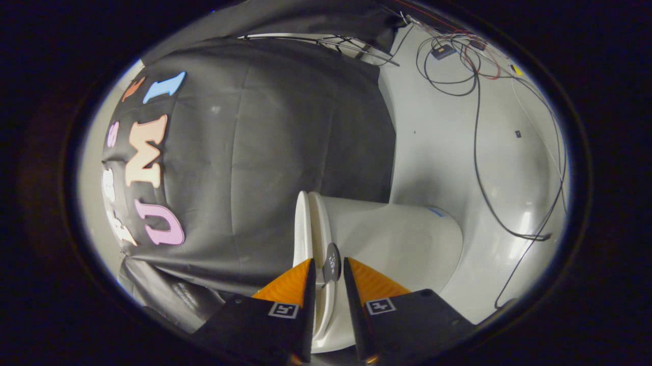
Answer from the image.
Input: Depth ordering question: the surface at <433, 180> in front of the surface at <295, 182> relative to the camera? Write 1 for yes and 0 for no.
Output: 1
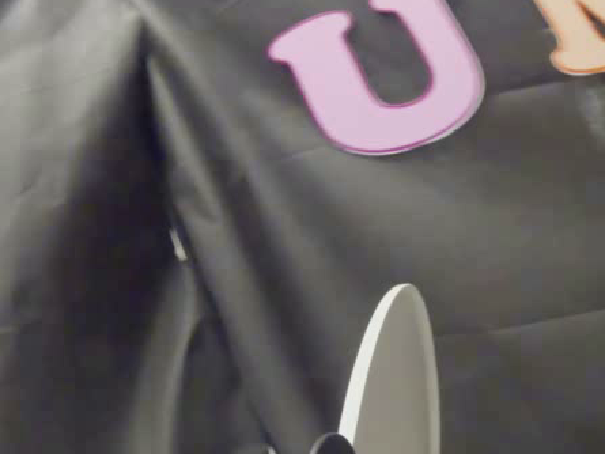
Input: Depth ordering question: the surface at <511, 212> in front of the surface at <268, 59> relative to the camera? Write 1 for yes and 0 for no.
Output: 1
